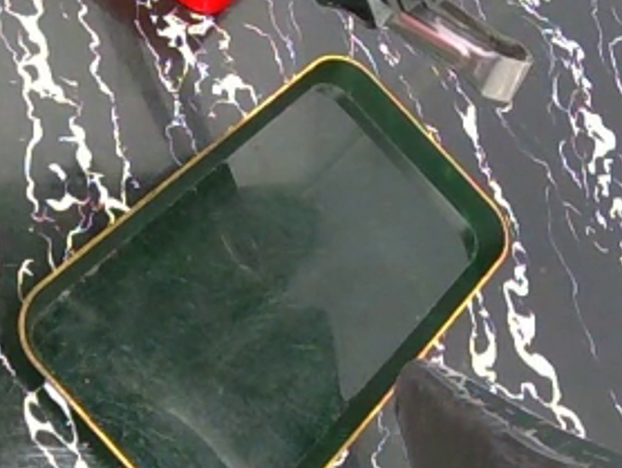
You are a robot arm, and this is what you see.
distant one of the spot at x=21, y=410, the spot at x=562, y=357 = the spot at x=562, y=357
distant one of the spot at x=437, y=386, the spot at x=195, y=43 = the spot at x=195, y=43
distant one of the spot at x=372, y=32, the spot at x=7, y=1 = the spot at x=372, y=32
